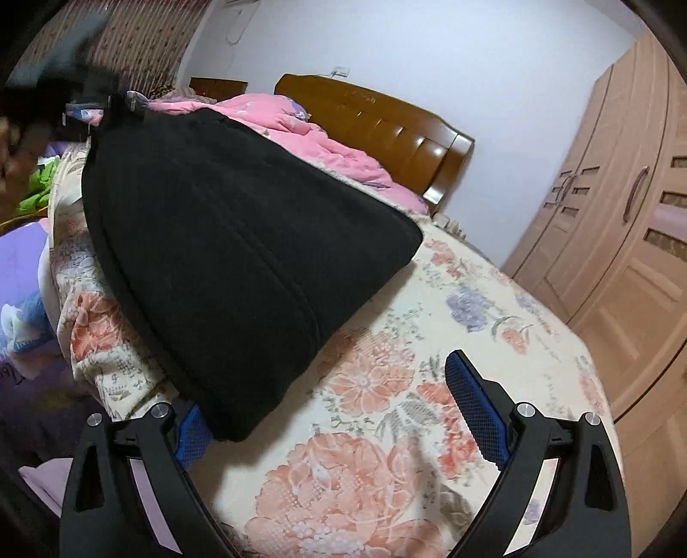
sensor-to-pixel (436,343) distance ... 8.6 in.
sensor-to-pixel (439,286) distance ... 12.1 in.
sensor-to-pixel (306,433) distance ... 4.7 in.
